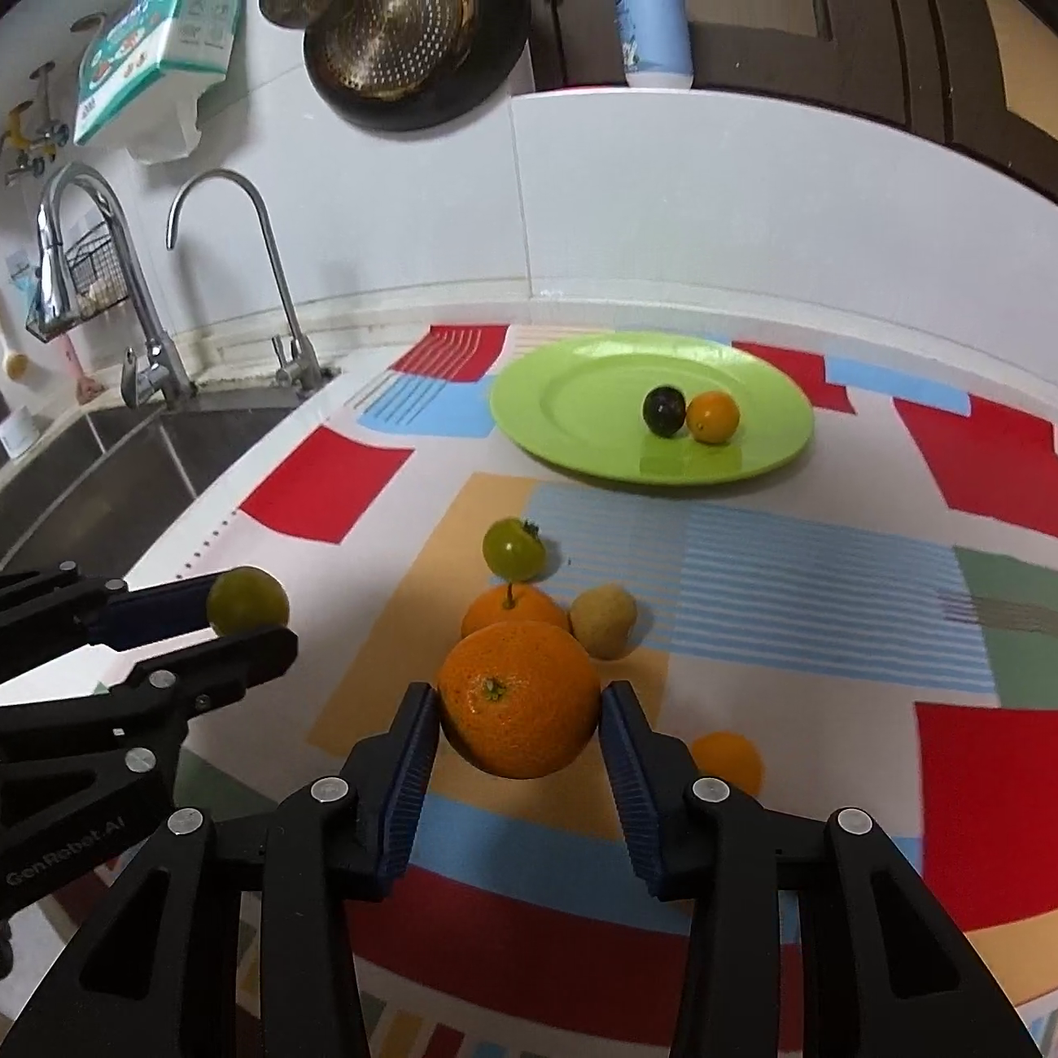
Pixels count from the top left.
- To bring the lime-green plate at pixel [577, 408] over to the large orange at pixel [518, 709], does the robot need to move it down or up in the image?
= down
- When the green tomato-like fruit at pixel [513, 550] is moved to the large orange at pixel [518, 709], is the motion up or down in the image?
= down
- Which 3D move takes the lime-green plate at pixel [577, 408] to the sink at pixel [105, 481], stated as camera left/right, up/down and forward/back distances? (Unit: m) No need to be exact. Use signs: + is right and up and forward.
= [-0.58, 0.00, 0.15]
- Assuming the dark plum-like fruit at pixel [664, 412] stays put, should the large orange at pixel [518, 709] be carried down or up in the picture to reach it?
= up
